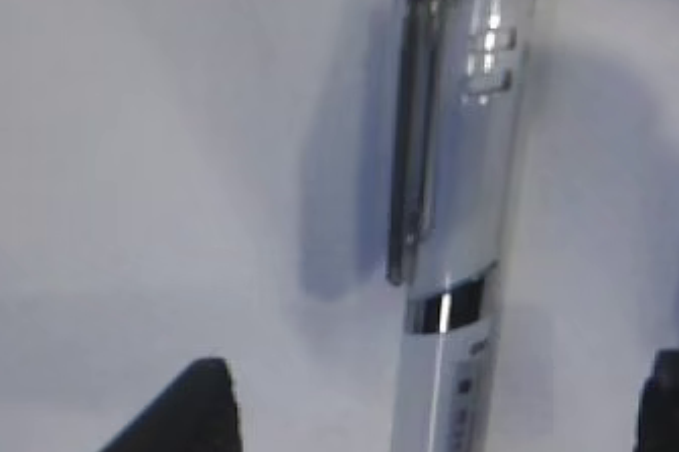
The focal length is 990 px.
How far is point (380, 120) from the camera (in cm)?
12.9
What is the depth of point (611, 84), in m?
0.123
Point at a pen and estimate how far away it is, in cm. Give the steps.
Location: (469, 5)
Endpoints: (388, 251), (499, 264)
Apparent size = sqrt((499 - 388)**2 + (264 - 251)**2) = 112 px
Actual size ~ 1.4 cm
Depth = focal length * actual size / apparent size = 990 * 1.4 / 112 = 12.4 cm
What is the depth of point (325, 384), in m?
0.142
